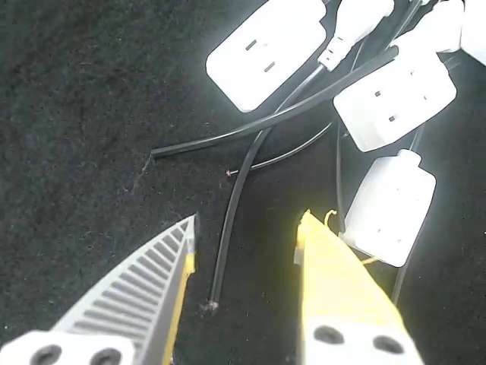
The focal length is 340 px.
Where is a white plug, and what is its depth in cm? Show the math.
Pixel: (263, 52)
Edge pixels: (247, 19), (296, 71)
Size in the image = √((296 - 247)² + (71 - 19)²) = 71 px
True size ≈ 2.9 cm
Distance = focal length · true size / size in the image = 340 · 2.9 / 71 = 13.9 cm
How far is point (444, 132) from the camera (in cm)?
18.2
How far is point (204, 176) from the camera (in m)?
0.17
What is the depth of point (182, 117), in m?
0.16
